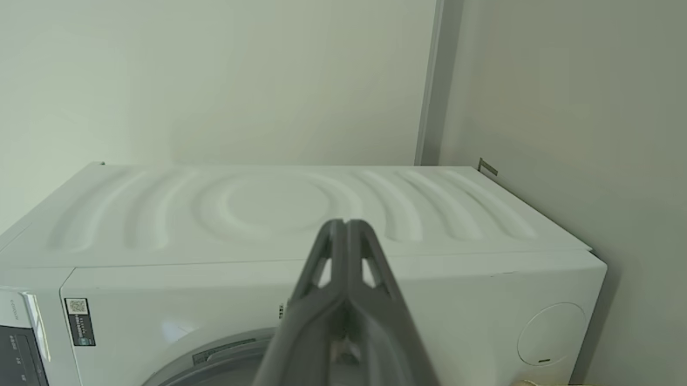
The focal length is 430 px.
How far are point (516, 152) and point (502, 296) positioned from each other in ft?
1.19

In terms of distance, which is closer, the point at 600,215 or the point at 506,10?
the point at 600,215

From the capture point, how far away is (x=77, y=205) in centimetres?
63.6

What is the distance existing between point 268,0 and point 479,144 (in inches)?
21.05

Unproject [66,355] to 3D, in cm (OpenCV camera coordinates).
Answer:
(-32.3, 18.8, 46.8)

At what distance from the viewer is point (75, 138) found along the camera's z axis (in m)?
0.93

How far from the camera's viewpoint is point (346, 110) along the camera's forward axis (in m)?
1.01

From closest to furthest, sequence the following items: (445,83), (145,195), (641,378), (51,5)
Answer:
(641,378) < (145,195) < (51,5) < (445,83)

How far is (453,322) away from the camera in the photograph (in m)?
0.51

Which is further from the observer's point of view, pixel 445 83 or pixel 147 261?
pixel 445 83

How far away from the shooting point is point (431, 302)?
496mm

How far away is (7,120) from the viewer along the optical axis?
893mm

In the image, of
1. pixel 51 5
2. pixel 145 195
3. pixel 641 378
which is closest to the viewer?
pixel 641 378

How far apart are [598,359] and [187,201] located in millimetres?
629

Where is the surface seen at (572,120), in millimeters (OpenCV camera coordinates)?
(339, -107, 653)

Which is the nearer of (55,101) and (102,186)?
(102,186)

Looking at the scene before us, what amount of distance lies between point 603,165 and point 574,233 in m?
0.10

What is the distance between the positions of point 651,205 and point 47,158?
1111 millimetres

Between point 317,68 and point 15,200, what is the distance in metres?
0.75

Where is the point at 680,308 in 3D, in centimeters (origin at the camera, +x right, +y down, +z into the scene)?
(36.5, 12.4, 45.6)

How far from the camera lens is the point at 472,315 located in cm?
51.2

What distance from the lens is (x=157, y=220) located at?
1.968 feet

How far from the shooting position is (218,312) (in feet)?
1.53
